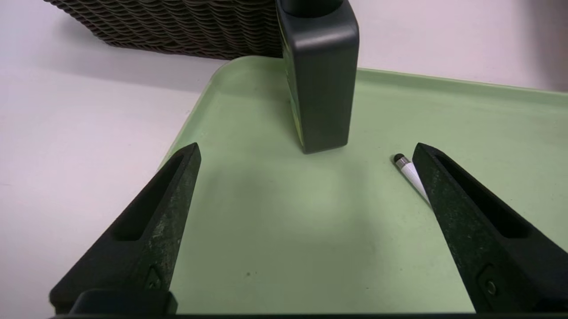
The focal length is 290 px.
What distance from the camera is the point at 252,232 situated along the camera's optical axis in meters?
0.20

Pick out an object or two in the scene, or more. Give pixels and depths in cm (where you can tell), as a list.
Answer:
- dark bottle (321, 75): 15.1 cm
- white pen (410, 175)
- green tray (274, 231): 19.4 cm

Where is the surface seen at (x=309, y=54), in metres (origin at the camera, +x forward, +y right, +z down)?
(0.139, 0.014, -0.050)

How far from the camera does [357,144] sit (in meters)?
0.22

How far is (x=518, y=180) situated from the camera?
0.636 ft

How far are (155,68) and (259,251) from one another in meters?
0.23

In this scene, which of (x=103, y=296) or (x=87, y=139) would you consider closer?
(x=103, y=296)

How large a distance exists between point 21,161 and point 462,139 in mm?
371

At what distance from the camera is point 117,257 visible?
68 millimetres

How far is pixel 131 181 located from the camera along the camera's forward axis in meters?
0.23

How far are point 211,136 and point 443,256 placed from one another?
0.19 meters

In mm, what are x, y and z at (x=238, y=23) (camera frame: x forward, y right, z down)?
(229, -34, -108)

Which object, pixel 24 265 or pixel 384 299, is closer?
pixel 384 299

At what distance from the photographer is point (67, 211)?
0.727 feet

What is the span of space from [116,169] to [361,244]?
202 millimetres

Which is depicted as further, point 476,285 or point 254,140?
point 254,140

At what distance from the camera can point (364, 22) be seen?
300 millimetres

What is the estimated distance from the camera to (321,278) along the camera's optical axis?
175 mm
